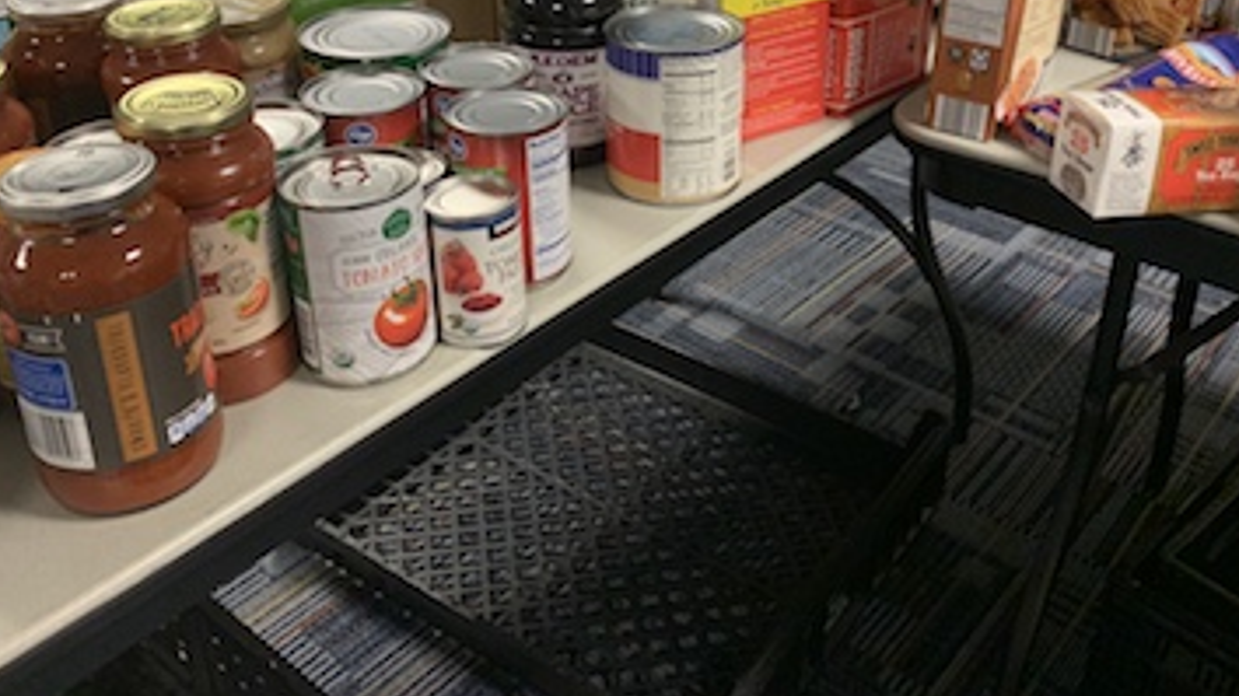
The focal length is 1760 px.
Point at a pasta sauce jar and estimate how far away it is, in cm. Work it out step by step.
Location: (103, 327)
Opposite edges: (68, 148), (138, 508)
Size in the image = √((138 - 68)² + (508 - 148)²) = 367 px
True size ≈ 16.4 cm
Distance = focal length × true size / size in the image = 1760 × 16.4 / 367 = 78.6 cm
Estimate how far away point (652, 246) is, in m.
1.028
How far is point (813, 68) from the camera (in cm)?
116.4
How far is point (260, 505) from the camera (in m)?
0.846
